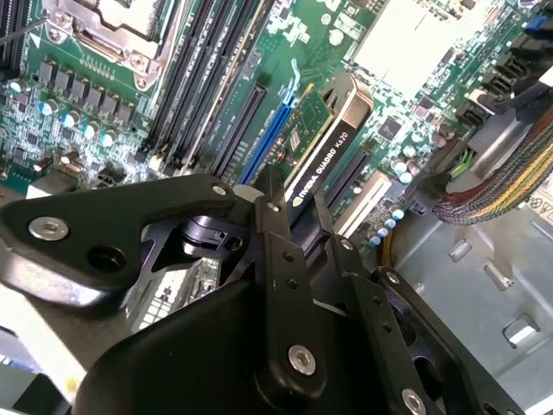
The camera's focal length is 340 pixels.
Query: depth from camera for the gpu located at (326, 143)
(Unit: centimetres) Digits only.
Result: 12.8
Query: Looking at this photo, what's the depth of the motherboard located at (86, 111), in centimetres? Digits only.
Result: 22.5
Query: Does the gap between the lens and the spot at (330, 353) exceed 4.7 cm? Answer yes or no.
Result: Yes.
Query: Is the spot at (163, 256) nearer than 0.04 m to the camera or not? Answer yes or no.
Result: No.
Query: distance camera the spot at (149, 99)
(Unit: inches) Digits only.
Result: 8.7
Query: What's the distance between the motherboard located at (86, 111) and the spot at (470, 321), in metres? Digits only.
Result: 0.260
